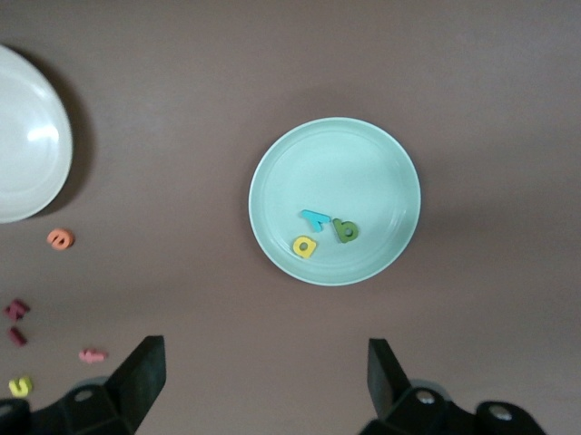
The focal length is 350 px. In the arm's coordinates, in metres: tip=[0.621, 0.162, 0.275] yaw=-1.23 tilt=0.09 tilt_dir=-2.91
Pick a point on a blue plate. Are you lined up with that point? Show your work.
Blue plate: at (339, 168)
Where the gripper would land: (283, 222)
Error right in the picture ~ 0.068 m
Error up in the picture ~ 0.065 m
Picture right, in the arm's axes = (cos(yaw), sin(yaw)) = (cos(-1.23), sin(-1.23)) = (0.334, -0.942)
Picture up, in the arm's axes = (-sin(yaw), cos(yaw)) = (0.942, 0.334)
Move = error right * picture right + error up * picture up = 0.068 * (0.334, -0.942) + 0.065 * (0.942, 0.334) = (0.084, -0.042) m
Target = tip + move = (0.621, 0.162) + (0.084, -0.042) = (0.705, 0.120) m
Distance to move = sqrt(0.084**2 + (-0.042)**2) = 0.094 m
Lined up (within 0.02 m)? 0.094 >= 0.02, so no
